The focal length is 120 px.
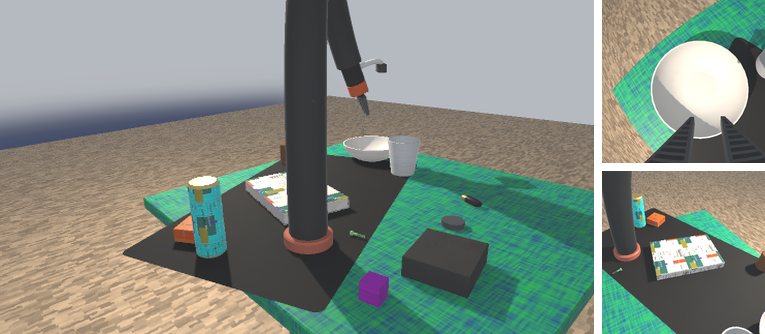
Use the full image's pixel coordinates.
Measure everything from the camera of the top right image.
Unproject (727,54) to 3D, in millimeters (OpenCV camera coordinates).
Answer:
(74, -48, 201)

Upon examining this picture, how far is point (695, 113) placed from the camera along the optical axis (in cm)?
24.8

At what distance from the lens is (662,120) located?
221mm

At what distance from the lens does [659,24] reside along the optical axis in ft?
3.18

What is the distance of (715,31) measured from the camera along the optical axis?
245 millimetres

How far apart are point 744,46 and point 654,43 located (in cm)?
86.4

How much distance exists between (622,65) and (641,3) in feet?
2.00

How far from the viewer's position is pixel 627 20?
3.452 ft

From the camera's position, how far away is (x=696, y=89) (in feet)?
0.82

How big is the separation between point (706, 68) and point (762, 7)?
20.6cm

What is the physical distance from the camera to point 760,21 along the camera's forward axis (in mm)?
221

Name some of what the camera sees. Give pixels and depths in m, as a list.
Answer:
- bowl (699,87): 0.249 m

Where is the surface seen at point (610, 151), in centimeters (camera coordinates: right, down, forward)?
(-88.1, 77.9, 112.4)

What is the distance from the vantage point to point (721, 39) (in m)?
0.24
